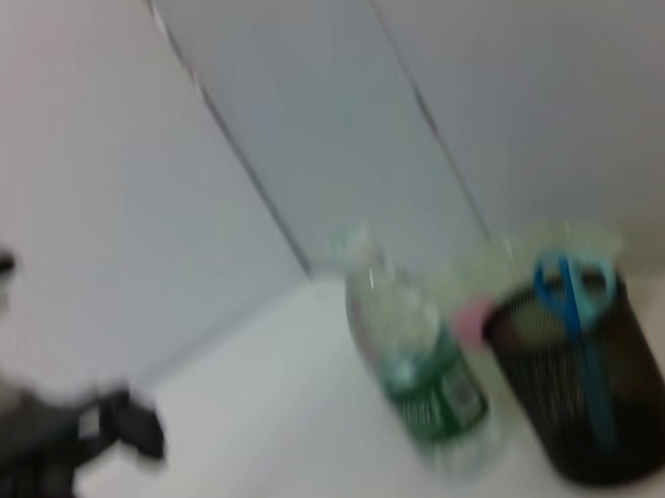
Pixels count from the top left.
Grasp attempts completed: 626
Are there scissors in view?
Yes, there are scissors in view.
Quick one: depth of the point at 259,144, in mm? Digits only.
969
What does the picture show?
A blurry, tilted view of a white surface with a clear bottle with a green label and a dark mesh cup holding blue-handled scissors, in front of pale panels.
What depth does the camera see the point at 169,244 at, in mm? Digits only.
972
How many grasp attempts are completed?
626 grasp attempts
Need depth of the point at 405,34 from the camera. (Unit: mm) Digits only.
652
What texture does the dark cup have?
A fine mesh
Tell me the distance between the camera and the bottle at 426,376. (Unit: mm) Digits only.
453
